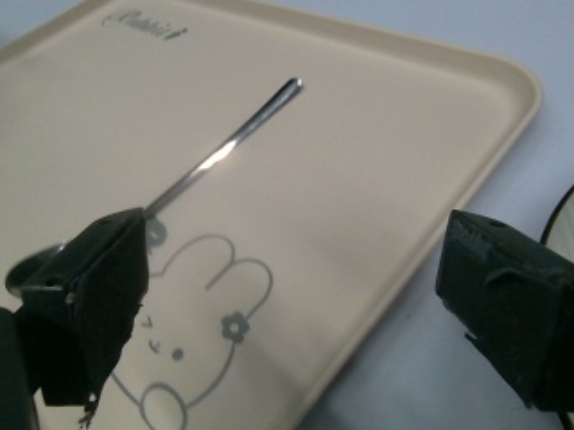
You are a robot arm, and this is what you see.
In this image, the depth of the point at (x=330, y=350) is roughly 5.4 inches.
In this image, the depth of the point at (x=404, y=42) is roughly 9.1 inches.
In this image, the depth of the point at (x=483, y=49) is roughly 9.3 inches.
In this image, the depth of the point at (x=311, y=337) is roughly 5.6 inches.
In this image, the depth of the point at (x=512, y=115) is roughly 7.7 inches.
